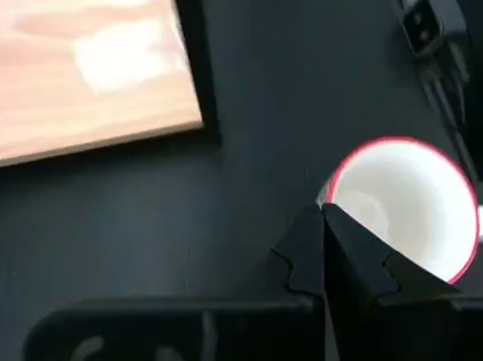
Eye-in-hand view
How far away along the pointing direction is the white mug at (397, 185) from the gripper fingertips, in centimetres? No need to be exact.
11 cm.
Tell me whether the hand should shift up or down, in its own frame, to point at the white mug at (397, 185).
Down.
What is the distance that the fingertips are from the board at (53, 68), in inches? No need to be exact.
9 in.
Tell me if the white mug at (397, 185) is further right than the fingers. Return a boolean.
True
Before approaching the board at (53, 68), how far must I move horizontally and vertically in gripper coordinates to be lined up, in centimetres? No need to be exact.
Left by 17 cm, up by 3 cm.
